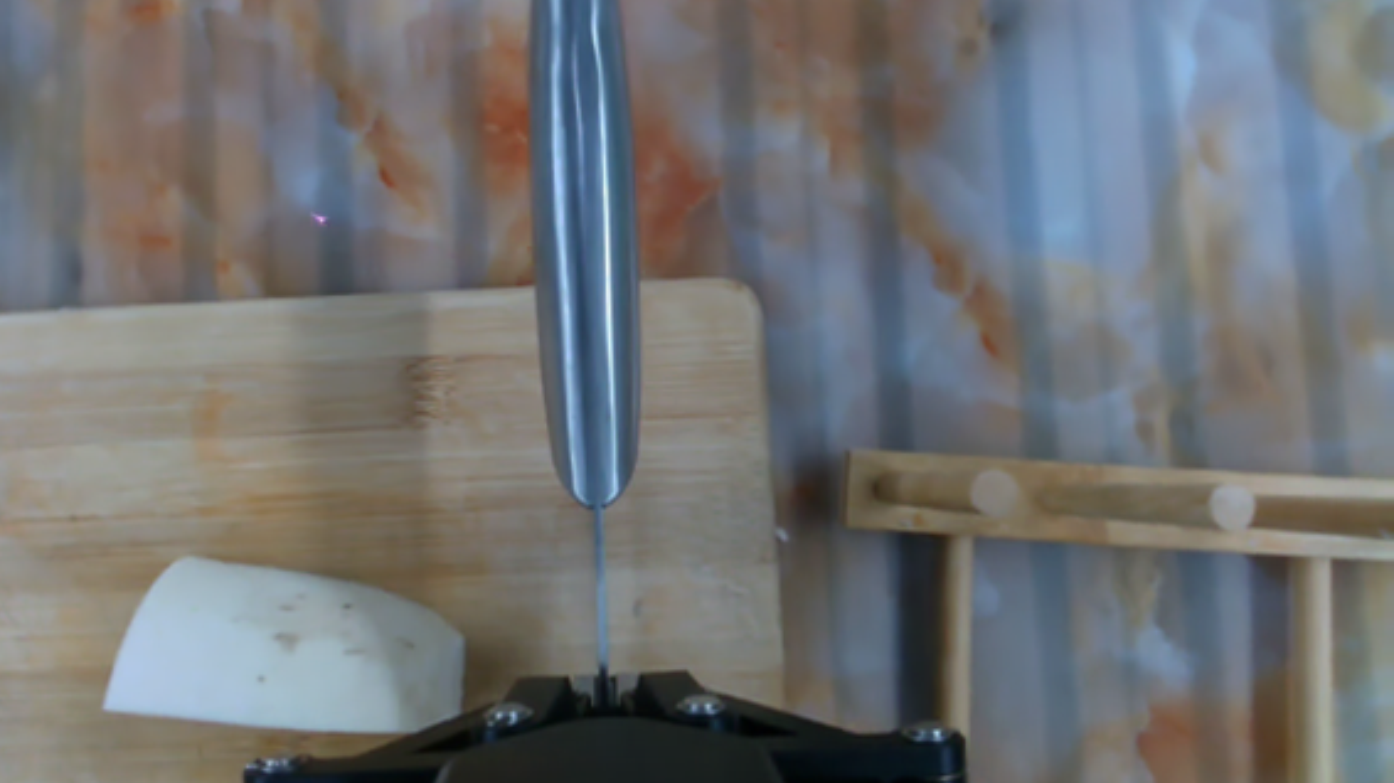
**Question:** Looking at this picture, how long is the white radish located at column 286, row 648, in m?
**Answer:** 0.082m

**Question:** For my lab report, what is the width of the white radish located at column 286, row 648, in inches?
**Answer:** 1.6in

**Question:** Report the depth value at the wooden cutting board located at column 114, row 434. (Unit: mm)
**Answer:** 309mm

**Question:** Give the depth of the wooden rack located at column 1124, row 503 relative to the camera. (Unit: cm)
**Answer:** 29.8cm

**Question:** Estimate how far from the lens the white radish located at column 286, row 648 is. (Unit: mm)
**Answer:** 270mm

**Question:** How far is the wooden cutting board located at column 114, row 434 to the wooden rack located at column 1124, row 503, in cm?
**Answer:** 27.5cm

